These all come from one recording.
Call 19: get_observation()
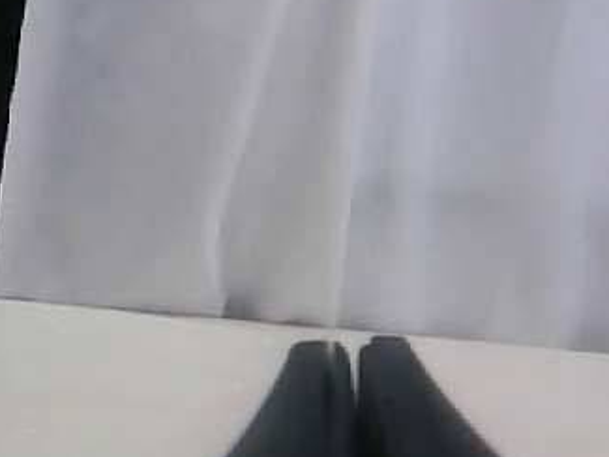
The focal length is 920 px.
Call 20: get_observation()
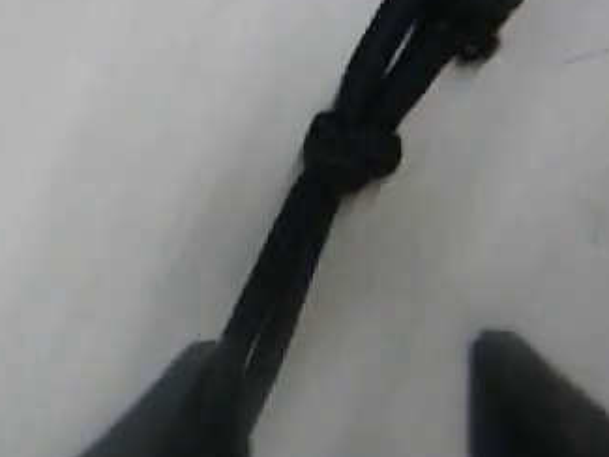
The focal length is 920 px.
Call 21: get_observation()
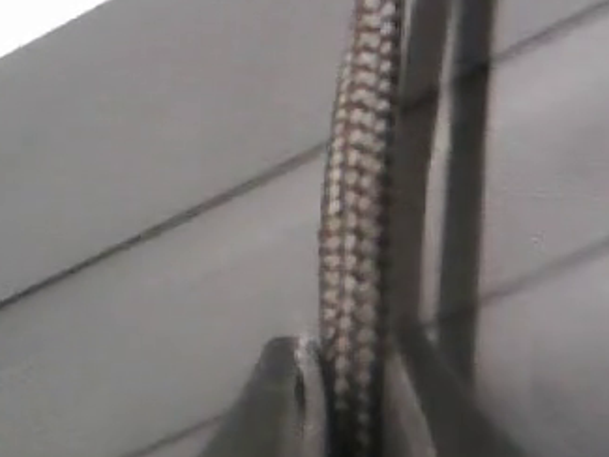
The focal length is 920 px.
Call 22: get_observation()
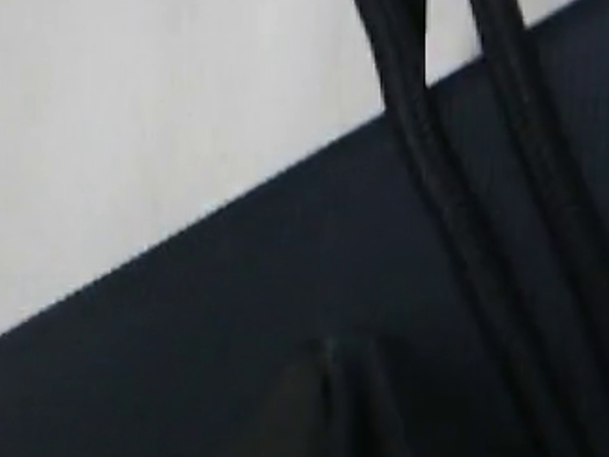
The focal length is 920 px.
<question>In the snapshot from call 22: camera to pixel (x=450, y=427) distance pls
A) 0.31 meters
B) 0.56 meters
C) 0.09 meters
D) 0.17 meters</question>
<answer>C)</answer>
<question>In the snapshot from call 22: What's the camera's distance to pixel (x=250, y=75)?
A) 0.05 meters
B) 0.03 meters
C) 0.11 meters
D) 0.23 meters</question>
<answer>D)</answer>
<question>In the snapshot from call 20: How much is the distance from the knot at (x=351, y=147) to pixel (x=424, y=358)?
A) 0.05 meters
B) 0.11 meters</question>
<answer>A)</answer>
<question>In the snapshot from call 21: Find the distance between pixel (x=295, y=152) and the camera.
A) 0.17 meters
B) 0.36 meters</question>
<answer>A)</answer>
